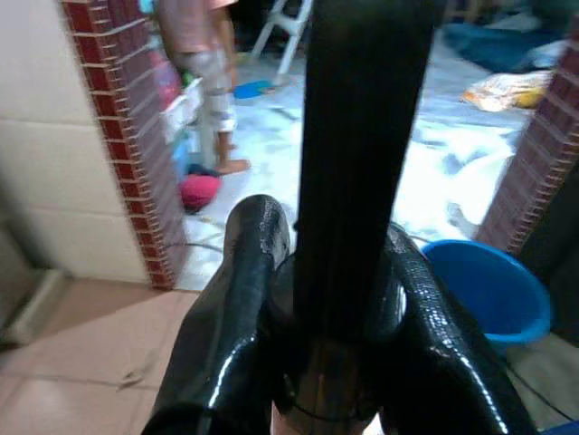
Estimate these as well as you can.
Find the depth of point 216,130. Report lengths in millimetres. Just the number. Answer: 1427
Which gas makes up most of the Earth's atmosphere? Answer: Nitrogen
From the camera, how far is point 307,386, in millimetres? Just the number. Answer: 65
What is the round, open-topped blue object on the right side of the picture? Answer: A plastic bucket or basin
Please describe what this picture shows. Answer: Black gripper fingers and a dark upright bar appear in front of a tiled doorway, beyond which a barefoot person stands in a cluttered area.
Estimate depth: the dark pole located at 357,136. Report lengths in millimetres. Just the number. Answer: 51
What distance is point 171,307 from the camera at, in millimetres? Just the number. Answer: 992
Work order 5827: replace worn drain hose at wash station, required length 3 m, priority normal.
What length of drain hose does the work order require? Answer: 3 m
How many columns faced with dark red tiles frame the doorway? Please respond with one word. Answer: Two
